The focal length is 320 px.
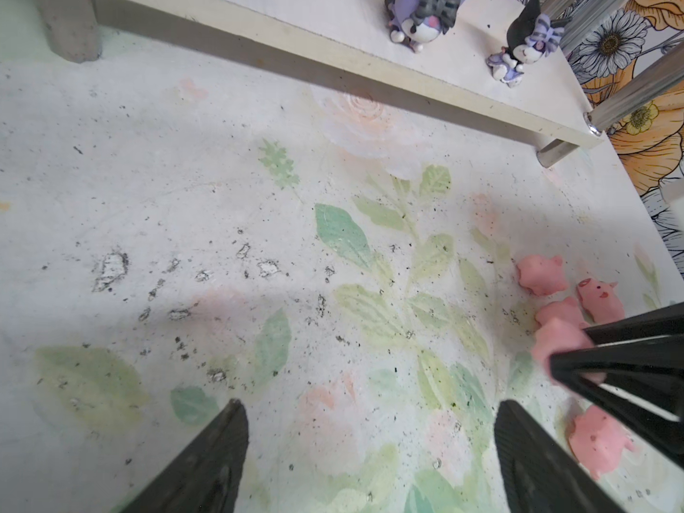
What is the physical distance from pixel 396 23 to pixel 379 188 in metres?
0.105

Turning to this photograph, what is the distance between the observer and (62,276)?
0.152m

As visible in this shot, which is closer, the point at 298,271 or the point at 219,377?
the point at 219,377

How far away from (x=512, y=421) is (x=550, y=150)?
40.0 cm

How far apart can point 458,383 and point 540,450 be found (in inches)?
6.17

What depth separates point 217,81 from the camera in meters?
0.218

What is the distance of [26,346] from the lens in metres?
0.140

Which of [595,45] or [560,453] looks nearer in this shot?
[560,453]

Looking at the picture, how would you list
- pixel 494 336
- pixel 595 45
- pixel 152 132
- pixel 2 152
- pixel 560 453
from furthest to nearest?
pixel 595 45 > pixel 494 336 > pixel 152 132 > pixel 2 152 > pixel 560 453

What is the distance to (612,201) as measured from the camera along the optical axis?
0.456 meters

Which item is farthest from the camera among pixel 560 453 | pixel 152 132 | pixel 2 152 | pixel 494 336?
pixel 494 336

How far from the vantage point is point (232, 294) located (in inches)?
6.98

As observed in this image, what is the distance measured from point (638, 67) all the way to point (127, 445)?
918mm

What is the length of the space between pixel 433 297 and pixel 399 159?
0.374ft

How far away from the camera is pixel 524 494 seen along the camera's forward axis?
0.264 ft

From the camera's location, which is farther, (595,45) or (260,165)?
(595,45)

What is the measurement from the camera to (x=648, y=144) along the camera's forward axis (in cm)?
57.0

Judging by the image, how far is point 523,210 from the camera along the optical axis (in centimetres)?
33.3

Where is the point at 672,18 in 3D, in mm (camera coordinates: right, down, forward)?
(625, -419, 524)

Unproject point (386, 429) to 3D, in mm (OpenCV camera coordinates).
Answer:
(27, 91, 187)

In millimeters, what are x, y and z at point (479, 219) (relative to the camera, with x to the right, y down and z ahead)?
(131, -33, 293)

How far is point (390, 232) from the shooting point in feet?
0.783
